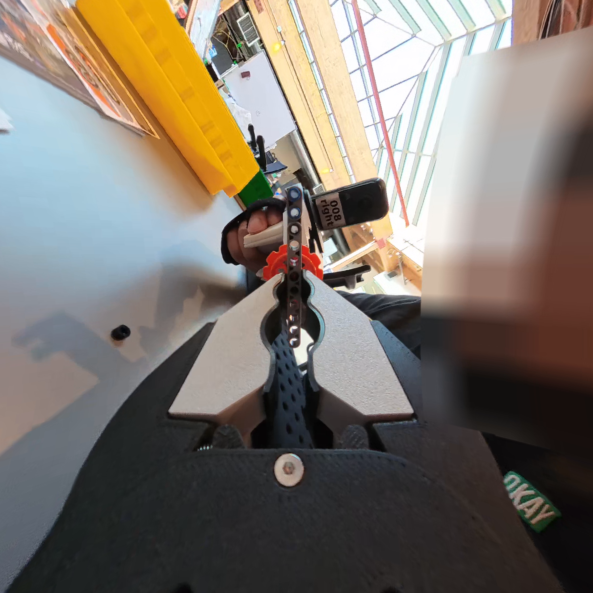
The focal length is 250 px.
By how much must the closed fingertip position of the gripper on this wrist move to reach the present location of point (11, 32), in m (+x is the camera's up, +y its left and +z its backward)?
(0.168, 0.196, -0.019)

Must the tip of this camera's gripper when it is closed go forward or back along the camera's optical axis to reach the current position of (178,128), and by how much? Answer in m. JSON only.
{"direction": "forward", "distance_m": 0.242}

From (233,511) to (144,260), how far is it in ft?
0.607

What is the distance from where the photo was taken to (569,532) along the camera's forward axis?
0.178m

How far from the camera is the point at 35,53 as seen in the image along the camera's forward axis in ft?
0.609

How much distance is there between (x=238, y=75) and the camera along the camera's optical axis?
3066 mm

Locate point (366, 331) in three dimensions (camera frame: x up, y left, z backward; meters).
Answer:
(-0.013, -0.025, -0.090)

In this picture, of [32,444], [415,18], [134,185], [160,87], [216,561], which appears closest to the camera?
[216,561]

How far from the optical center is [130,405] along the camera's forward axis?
0.219 feet

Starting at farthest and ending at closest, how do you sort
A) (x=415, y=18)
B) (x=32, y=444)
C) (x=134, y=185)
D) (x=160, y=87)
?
(x=415, y=18) > (x=160, y=87) > (x=134, y=185) > (x=32, y=444)

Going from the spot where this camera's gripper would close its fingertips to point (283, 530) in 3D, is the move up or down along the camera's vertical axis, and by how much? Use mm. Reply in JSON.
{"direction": "down", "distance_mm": 54}

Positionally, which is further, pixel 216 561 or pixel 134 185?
pixel 134 185

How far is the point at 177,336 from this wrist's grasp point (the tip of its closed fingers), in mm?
97

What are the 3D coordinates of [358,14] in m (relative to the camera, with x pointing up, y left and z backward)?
(5.352, -1.179, -4.714)

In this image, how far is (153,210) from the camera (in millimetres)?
237

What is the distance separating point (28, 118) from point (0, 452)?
0.614 feet

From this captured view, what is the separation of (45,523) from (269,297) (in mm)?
100

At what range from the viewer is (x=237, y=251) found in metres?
0.272

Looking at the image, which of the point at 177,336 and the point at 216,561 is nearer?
the point at 216,561

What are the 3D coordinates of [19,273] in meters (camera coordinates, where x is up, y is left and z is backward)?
(0.010, 0.116, -0.104)

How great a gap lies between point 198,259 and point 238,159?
9.86 inches

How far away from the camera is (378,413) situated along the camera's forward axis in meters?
0.064

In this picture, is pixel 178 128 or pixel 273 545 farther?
pixel 178 128

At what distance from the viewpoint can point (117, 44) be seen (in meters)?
0.334

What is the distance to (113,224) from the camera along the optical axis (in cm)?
17.4

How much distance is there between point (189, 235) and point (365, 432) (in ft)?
0.928

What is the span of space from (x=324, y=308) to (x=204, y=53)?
60.02 inches
